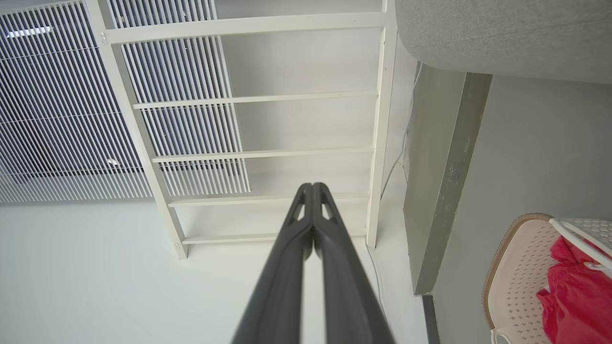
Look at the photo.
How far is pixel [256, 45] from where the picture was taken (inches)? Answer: I'd estimate 35.5 in.
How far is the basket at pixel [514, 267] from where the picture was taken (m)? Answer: The camera is 0.423 m from the basket at pixel [514, 267].
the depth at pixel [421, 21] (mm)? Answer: It's 306 mm away.
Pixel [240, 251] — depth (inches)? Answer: Around 40.5 in.
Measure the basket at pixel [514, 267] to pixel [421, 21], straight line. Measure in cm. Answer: I get 46.2 cm.
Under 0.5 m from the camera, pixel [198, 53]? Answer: No
